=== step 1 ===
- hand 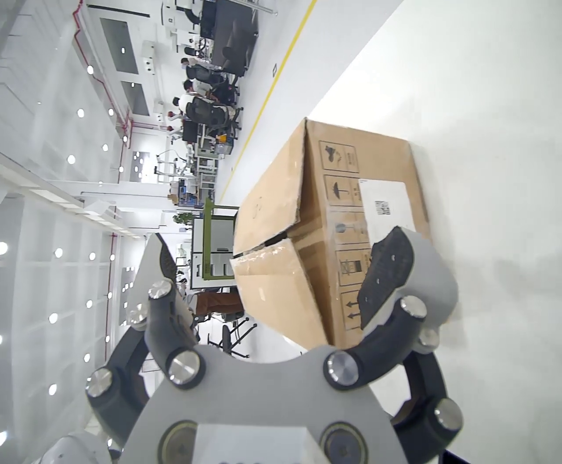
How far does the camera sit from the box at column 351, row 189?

21.2 cm

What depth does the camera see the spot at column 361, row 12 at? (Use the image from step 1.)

115.9 cm

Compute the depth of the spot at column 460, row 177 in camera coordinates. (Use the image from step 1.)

21.7 cm

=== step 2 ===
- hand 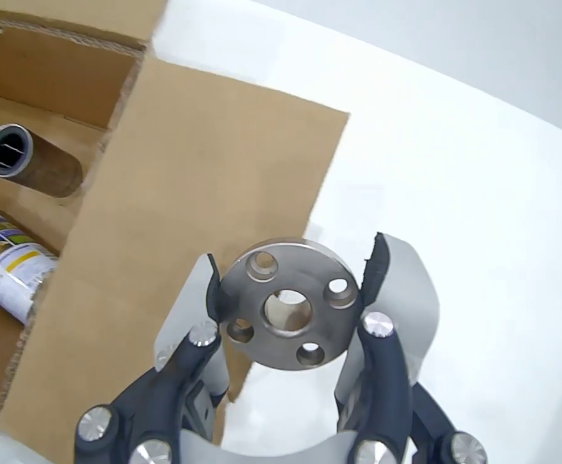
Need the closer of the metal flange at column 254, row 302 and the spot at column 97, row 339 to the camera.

The metal flange at column 254, row 302

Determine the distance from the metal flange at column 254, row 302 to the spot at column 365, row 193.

24.6 cm

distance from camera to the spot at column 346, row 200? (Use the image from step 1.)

20.7 cm

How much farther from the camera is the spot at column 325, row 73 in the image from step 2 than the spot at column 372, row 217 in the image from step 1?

12.9 cm

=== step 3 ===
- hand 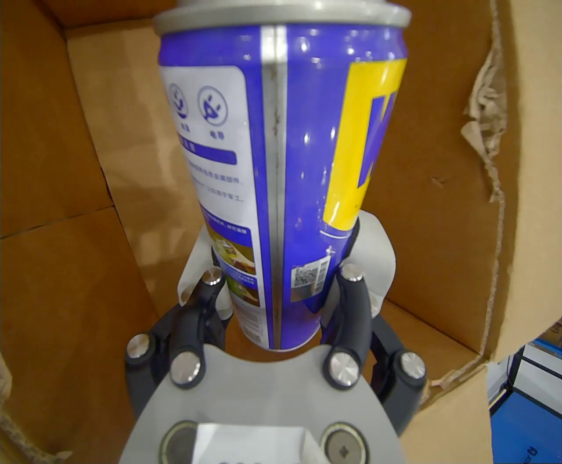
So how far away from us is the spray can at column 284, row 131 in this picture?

5.2 cm

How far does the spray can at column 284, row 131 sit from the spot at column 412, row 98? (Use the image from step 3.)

14.7 cm

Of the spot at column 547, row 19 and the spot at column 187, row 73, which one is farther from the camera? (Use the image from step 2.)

The spot at column 547, row 19

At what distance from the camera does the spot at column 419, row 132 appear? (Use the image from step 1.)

25.7 cm

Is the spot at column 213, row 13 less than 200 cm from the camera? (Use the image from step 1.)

Nope

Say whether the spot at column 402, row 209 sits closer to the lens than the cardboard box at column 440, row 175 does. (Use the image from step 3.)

Nope

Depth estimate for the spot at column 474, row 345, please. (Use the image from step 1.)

20.3 cm

